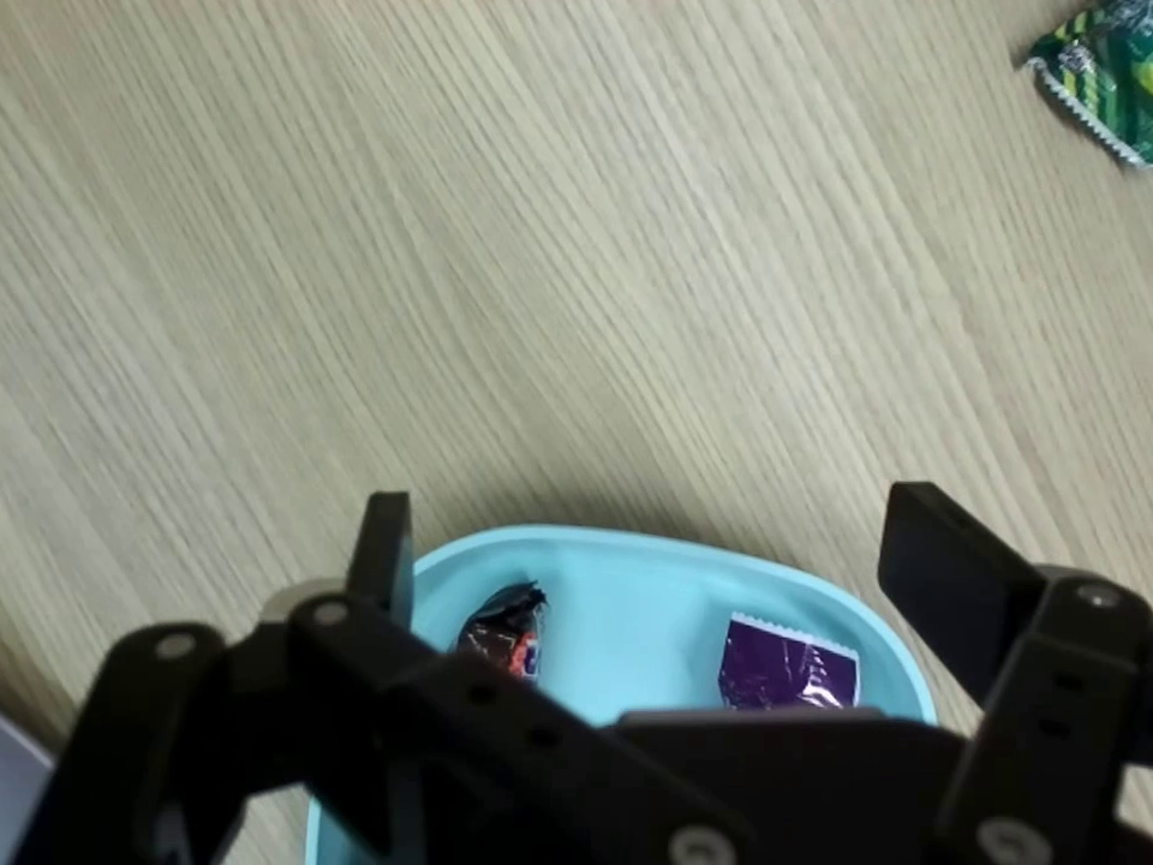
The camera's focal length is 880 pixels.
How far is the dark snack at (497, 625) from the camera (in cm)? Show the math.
True size: about 2.3 cm
Edge pixels: (466, 621), (538, 632)
Apparent size = sqrt((538 - 466)^2 + (632 - 621)^2) = 73 px
Distance = focal length * true size / apparent size = 880 * 2.3 / 73 = 27.7 cm
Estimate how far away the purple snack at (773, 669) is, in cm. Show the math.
True size: about 4.2 cm
Edge pixels: (722, 659), (855, 686)
Apparent size = sqrt((855 - 722)^2 + (686 - 659)^2) = 136 px
Distance = focal length * true size / apparent size = 880 * 4.2 / 136 = 27.2 cm
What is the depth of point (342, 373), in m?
0.28
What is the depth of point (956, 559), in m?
0.14
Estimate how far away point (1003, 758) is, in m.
0.08
